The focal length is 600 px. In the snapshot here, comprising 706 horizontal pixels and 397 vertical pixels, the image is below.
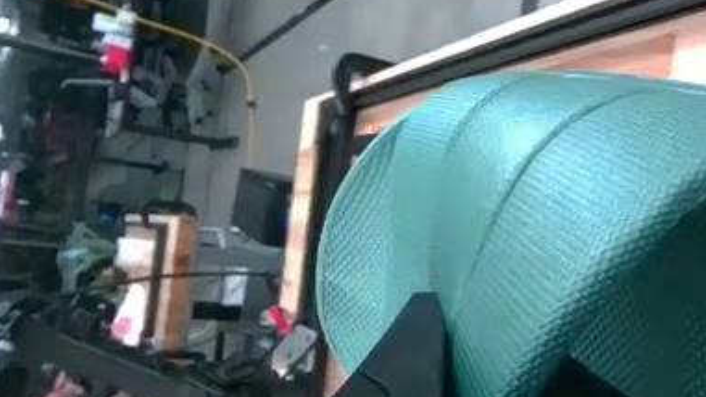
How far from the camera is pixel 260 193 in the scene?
7.318ft

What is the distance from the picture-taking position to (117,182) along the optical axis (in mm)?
5061

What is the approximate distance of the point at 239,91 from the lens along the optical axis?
4.460m

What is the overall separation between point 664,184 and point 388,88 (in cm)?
63.4

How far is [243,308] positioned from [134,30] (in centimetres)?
219.5

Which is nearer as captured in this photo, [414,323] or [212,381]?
[414,323]

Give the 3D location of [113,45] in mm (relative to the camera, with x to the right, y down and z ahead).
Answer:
(-1567, -1009, 4155)

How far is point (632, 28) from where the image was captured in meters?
0.401

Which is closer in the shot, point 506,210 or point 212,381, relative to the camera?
point 506,210

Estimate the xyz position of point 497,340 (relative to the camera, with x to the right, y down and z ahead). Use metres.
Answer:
(0.019, 0.019, 0.077)

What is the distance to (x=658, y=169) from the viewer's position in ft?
0.240

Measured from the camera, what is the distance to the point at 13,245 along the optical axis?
4.438m

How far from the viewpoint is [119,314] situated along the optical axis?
78.07 inches

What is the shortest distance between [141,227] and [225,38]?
3324 millimetres

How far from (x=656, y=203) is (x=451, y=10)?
7.408 feet

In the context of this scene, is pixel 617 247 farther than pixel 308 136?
No

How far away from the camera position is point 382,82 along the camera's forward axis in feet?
2.283
